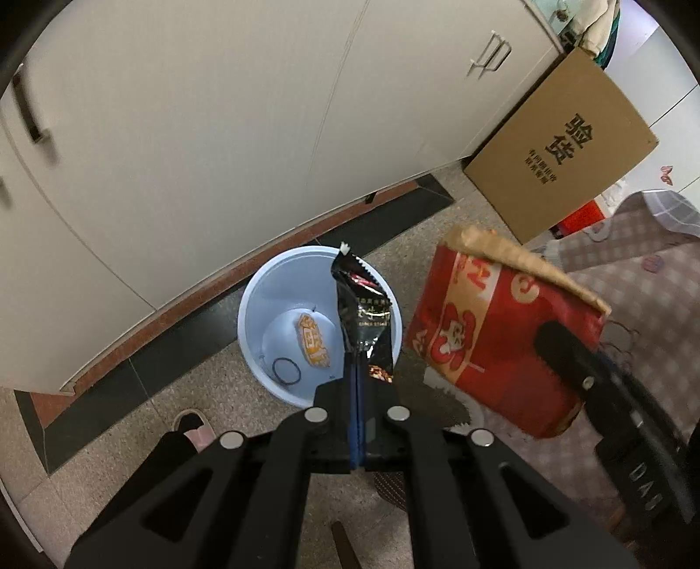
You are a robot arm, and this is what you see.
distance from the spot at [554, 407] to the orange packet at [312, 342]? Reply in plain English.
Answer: It comes to 50.7 cm.
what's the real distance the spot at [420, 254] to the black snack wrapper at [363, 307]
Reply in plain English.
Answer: That's roughly 73.8 cm.
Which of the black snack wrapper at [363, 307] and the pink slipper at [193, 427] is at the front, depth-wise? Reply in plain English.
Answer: That's the black snack wrapper.
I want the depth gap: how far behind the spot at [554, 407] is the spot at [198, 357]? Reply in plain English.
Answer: The gap is 44.6 cm.
